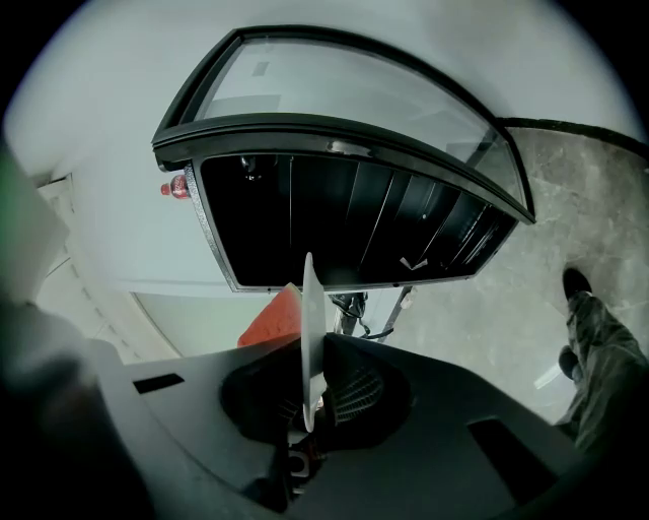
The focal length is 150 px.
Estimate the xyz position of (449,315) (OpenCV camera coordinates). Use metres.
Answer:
(0.726, 0.341, 0.714)

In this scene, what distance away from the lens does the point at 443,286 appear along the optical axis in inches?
30.68

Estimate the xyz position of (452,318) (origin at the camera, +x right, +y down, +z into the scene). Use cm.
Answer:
(72.9, 35.2, 69.0)

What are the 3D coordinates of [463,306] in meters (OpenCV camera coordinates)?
(0.744, 0.265, 0.632)

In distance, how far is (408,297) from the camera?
1027 mm

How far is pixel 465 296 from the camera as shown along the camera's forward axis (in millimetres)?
628

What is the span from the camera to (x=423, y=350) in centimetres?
86.1

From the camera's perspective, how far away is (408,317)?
106.0 centimetres

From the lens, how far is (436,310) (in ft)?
2.67

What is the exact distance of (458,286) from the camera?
2.225 ft

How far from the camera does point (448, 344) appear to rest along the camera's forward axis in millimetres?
679

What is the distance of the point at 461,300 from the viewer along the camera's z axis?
0.65 meters
